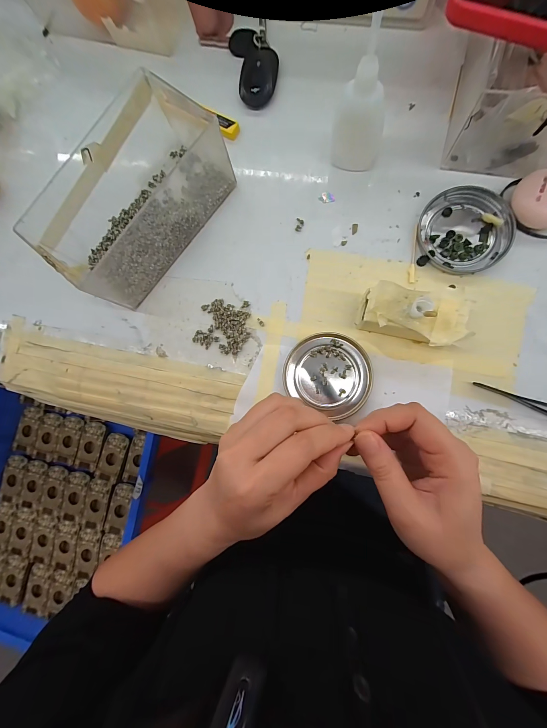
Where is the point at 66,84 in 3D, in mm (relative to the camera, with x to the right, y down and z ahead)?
(-257, -348, 352)

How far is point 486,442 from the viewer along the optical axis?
0.238 m

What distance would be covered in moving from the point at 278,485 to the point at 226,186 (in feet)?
0.939

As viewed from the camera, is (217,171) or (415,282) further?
(217,171)

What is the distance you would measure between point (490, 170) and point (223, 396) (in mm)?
330

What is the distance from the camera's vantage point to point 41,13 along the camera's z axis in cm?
33.4

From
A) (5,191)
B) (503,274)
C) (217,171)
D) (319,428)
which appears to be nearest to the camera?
(319,428)

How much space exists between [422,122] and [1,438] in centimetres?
86.9

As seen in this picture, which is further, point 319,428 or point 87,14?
point 87,14

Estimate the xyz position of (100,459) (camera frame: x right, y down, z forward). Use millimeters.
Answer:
(-361, 198, 574)

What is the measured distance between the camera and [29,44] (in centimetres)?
34.1

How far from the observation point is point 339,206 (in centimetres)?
27.6

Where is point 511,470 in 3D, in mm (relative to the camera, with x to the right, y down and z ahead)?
(202, 90, 233)

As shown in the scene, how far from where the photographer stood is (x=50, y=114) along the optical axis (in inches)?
14.10

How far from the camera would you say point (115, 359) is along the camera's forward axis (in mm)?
290

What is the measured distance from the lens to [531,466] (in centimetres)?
22.9

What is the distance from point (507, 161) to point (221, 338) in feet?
1.011

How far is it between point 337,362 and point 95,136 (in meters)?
0.291

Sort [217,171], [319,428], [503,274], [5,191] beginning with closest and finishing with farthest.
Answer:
1. [319,428]
2. [503,274]
3. [217,171]
4. [5,191]

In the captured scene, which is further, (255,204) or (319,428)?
(255,204)

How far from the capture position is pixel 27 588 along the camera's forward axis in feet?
1.873

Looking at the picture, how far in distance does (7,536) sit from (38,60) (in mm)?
812

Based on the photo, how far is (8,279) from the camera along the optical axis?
1.133 feet
